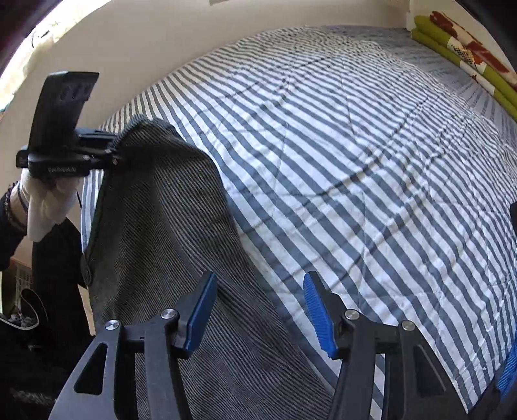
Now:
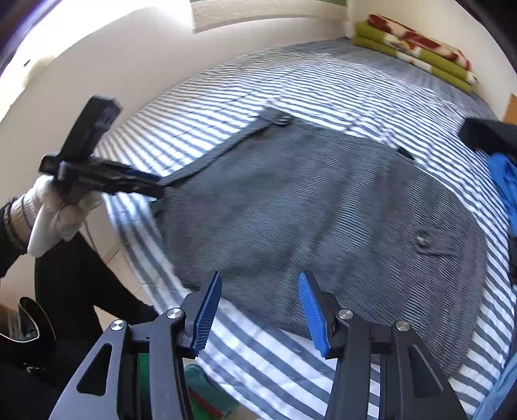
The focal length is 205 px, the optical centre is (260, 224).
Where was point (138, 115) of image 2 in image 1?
[142, 95]
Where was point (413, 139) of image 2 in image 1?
[446, 211]
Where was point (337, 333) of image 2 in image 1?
on the gripper
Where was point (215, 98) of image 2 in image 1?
[210, 89]
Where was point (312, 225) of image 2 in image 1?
hidden
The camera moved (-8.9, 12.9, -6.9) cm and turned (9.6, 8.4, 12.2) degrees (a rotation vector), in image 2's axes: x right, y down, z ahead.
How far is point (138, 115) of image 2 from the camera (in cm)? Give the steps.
Match in image 1: (142, 95)
Lens distortion: too large to triangulate
Estimated depth ≈ 48.8 cm
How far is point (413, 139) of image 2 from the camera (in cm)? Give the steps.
Match in image 1: (446, 211)
Lens distortion: too large to triangulate
Estimated depth ≈ 27.7 cm
